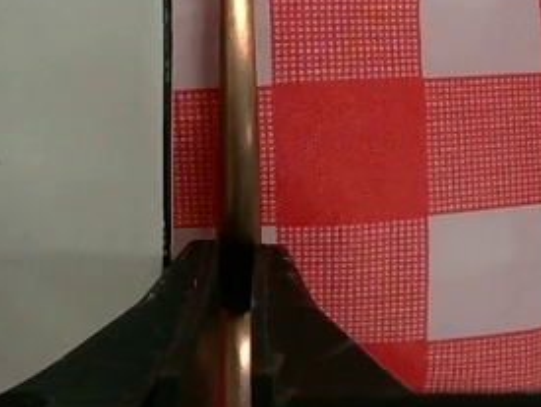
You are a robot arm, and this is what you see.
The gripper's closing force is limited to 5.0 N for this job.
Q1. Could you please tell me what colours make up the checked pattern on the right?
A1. The checked pattern is red and white.

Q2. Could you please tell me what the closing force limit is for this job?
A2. The closing force limit is 5.0 N.

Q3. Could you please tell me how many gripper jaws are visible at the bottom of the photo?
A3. There are two gripper jaws visible.

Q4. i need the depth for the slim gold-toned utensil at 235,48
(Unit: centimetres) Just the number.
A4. 14

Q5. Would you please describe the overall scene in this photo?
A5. A gripper reaches in from the bottom edge, with a slim, shiny rod running upright through the view. Behind it is a surface with a checked pattern, and a plain, flat, pale area fills the left side.

